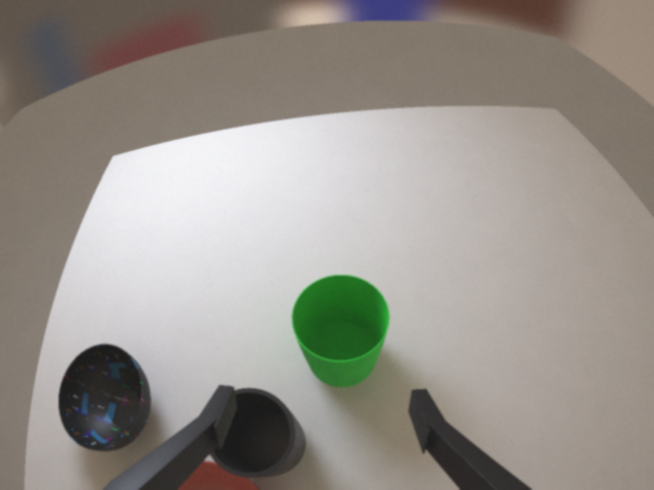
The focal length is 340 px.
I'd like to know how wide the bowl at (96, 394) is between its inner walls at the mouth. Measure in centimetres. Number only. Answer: 12
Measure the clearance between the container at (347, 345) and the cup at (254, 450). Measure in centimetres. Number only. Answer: 5
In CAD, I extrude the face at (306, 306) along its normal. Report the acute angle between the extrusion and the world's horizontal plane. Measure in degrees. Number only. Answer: 1
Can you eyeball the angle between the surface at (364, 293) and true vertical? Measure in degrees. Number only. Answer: 1
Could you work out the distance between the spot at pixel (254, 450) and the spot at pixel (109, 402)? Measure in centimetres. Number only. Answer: 20
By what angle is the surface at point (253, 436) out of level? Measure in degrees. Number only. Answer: 0
